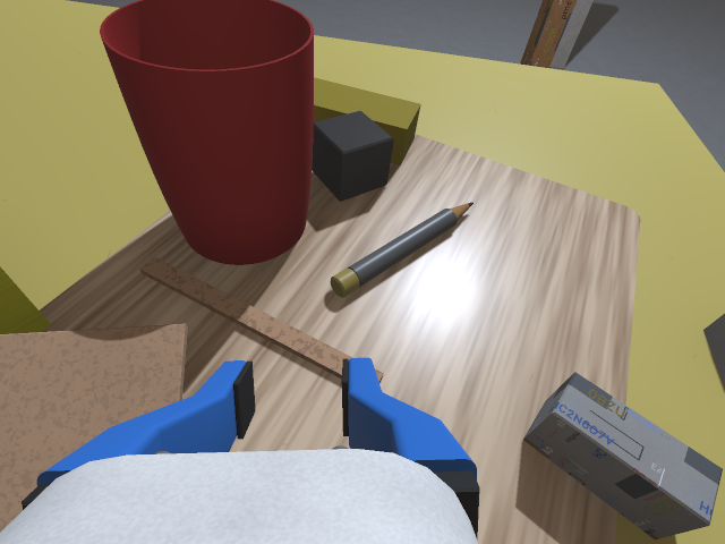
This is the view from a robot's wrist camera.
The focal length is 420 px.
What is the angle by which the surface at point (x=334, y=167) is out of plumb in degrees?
0

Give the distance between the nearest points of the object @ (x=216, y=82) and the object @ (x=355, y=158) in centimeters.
2

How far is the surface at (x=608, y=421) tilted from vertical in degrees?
90

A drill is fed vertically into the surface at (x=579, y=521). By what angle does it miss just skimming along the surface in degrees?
90

